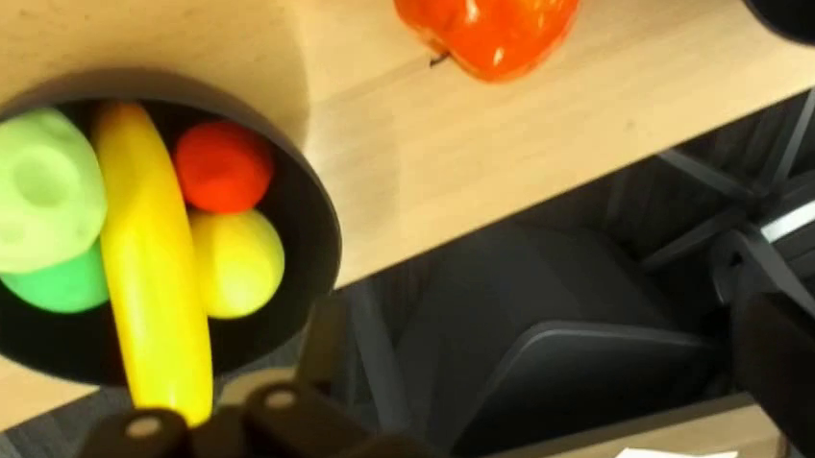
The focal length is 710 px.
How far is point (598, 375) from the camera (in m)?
1.41
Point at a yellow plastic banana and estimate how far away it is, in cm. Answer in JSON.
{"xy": [145, 235], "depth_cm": 29.4}
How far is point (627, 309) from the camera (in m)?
1.42
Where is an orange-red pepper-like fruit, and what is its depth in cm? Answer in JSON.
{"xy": [487, 5], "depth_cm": 26.7}
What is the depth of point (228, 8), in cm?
30.7
